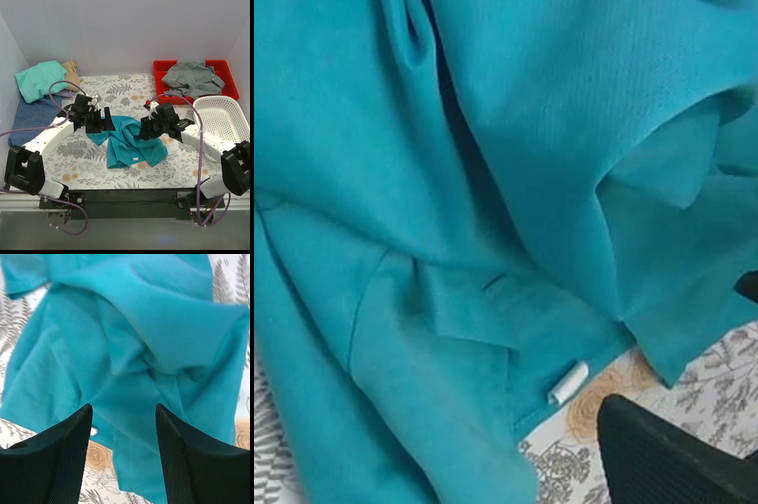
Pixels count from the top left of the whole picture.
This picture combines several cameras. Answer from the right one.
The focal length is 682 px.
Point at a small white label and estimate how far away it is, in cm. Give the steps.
Location: (570, 382)
Edges: (551, 404), (587, 365)
Size in pixels = sqrt((587 - 551)^2 + (404 - 365)^2) = 53 px
True size ≈ 2.6 cm
Depth = focal length * true size / size in pixels = 682 * 2.6 / 53 = 33.5 cm
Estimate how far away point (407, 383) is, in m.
0.257
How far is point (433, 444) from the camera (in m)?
0.259
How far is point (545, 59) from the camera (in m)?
0.195
